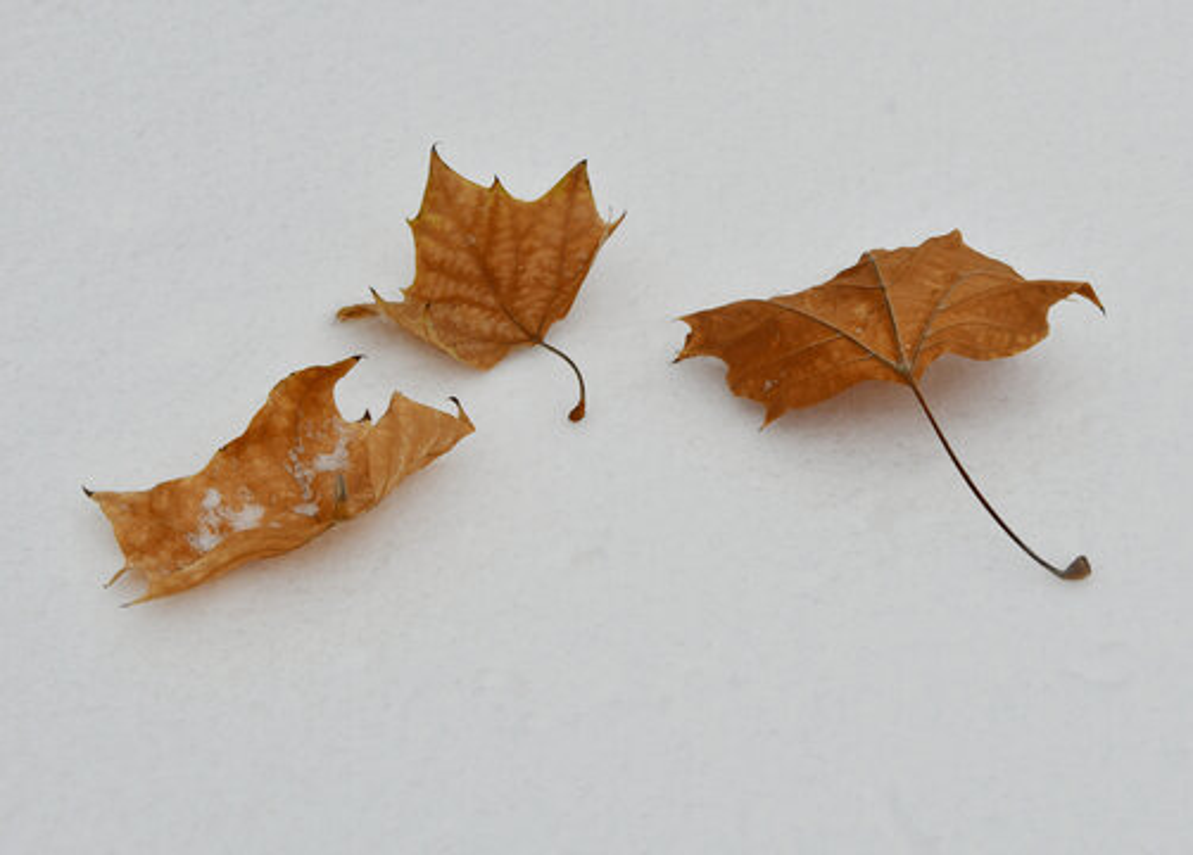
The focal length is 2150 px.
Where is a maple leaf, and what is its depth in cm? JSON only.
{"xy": [882, 331], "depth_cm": 57.6}
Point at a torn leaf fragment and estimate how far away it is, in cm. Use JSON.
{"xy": [274, 480], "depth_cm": 56.7}
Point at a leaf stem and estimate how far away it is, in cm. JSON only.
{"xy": [1058, 573], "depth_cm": 53.8}
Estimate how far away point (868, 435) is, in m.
0.579
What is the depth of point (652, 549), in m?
0.557
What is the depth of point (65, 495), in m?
0.586
